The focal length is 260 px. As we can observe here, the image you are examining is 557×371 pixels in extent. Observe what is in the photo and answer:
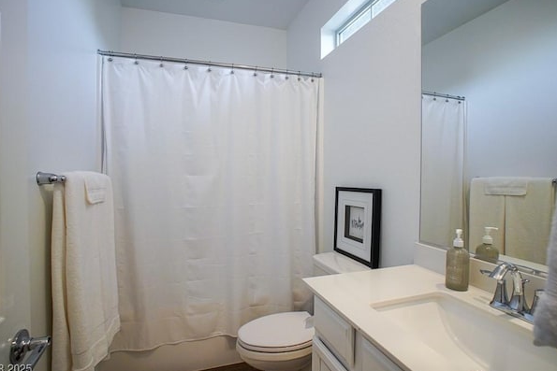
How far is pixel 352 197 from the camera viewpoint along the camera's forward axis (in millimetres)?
1566

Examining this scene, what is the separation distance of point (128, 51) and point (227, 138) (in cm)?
128

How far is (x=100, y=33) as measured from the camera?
5.23 feet

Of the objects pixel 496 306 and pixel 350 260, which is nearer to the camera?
pixel 496 306

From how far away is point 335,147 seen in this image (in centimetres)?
179

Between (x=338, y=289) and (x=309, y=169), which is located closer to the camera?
(x=338, y=289)

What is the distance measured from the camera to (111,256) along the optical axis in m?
1.31

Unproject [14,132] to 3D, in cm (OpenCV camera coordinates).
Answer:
(-62, -13, 62)

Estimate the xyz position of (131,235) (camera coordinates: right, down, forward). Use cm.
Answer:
(-92, 31, 165)

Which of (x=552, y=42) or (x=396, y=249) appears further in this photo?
(x=396, y=249)

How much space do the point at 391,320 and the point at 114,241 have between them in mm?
1432

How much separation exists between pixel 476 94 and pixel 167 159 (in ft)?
5.31

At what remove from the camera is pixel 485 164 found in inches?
36.1

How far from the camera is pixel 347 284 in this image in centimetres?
97

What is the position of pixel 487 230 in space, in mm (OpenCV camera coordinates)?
(709, 152, 893)

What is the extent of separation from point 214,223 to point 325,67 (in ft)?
4.46

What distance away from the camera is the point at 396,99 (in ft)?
4.16

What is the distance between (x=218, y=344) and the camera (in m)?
1.83

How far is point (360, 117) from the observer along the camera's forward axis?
5.00 feet

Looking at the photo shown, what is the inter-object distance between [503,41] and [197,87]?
1.57 meters

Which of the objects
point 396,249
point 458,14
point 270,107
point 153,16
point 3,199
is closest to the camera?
point 3,199

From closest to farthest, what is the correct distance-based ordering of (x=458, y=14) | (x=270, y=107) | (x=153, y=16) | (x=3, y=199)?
(x=3, y=199), (x=458, y=14), (x=270, y=107), (x=153, y=16)

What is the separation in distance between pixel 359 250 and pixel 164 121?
4.71 feet
